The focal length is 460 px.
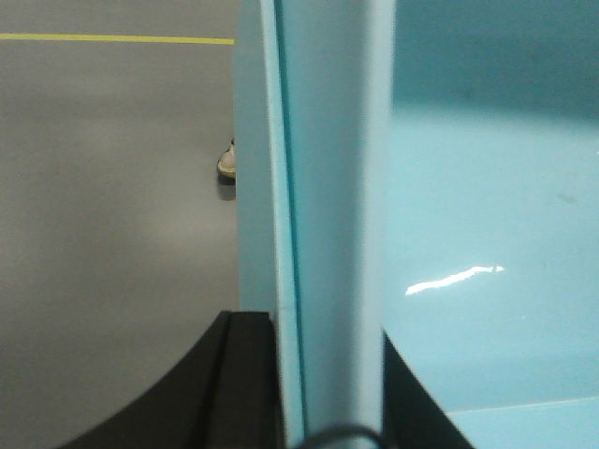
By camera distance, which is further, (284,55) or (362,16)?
(284,55)

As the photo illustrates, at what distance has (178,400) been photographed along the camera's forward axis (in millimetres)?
79

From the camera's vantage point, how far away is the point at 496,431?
207 mm

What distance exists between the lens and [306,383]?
0.091 meters

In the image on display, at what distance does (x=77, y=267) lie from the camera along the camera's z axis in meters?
1.366

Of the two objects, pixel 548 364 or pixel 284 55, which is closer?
pixel 284 55

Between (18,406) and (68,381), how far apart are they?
0.617ft

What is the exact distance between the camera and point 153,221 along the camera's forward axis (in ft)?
5.002

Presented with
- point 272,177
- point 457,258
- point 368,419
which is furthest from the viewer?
point 457,258

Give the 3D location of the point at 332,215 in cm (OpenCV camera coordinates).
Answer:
(0.9, 0.2, 9.5)

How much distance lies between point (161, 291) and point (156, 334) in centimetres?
13.1

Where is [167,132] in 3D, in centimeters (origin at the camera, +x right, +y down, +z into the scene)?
(-46.6, -27.2, 176.4)

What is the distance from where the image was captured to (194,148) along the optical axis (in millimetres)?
1783

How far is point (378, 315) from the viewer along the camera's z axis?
0.079 meters

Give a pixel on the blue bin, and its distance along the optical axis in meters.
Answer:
(487, 234), 0.205 meters

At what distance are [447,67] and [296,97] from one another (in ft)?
0.377

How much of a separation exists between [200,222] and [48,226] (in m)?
0.473

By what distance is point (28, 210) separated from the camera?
1509mm
